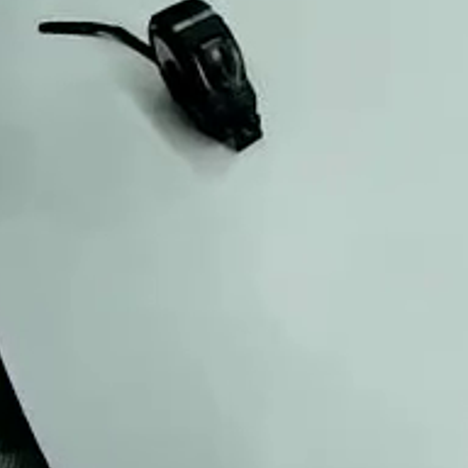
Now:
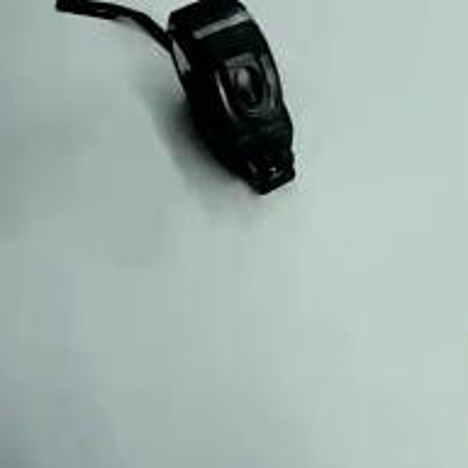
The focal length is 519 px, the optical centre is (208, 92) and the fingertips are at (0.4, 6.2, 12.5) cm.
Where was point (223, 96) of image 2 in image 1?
[201, 73]
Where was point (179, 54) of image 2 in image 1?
[161, 48]
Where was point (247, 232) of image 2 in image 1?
[230, 189]
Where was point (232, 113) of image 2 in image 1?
[209, 86]
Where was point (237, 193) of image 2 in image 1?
[218, 153]
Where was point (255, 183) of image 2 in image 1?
[231, 143]
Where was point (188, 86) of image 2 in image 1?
[169, 76]
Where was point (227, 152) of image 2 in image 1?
[207, 120]
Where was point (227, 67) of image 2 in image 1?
[203, 49]
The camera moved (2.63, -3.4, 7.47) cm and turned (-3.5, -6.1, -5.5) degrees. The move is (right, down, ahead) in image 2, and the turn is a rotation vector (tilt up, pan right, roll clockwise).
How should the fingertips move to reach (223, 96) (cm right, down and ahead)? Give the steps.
Same point in image 1: (201, 73)
Lens distortion: small
With the camera's turn undone = (201, 73) rotated by (3.5, 6.1, 5.5) degrees = (260, 43)
Disparity in y = 43 − 96 = -53 px
Pixels from centre = 43 − 92 = -49 px
Depth = (focal length × move down − pixels from centre × move ahead) / disparity = (519 × (-3.4) − (-49) × 7.47) / (-53) = (-1764.6 − (-366.03)) / (-53) = -1398.57 / (-53) = 26.4 cm
Right of the camera = (x − centre x) × depth / focal length = (223 − 208) × 26.4 / 519 = 0.8 cm
Down from the camera = (y − centre y) × depth / focal length = (96 − 92) × 26.4 / 519 = 0.2 cm
From the fingertips = (right, down, depth) − fingertips = (0.8, 0.2, 26.4) − (0.4, 6.2, 12.5) = (0.4, -6.0, 13.9) cm
If I closed now, would that point be between the fingertips? no
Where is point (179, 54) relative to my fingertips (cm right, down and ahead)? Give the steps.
Same point in image 1: (161, 48)
Lens distortion: small
With the camera's turn undone = (161, 48) rotated by (3.5, 6.1, 5.5) degrees = (222, 14)
Disparity in x = 222 − 179 = 43 px
Pixels from centre = 222 − 208 = 14 px
Depth = (focal length × move right − pixels from centre × move ahead) / disparity = (519 × 2.63 − 14 × 7.47) / 43 = (1364.97 − 104.58) / 43 = 1260.39 / 43 = 29.3 cm
Right of the camera = (x − centre x) × depth / focal length = (179 − 208) × 29.3 / 519 = -1.6 cm
Down from the camera = (y − centre y) × depth / focal length = (54 − 92) × 29.3 / 519 = -2.1 cm
From the fingertips = (right, down, depth) − fingertips = (-1.6, -2.1, 29.3) − (0.4, 6.2, 12.5) = (-2.0, -8.3, 16.8) cm
If I closed now, would that point be between the fingertips? no
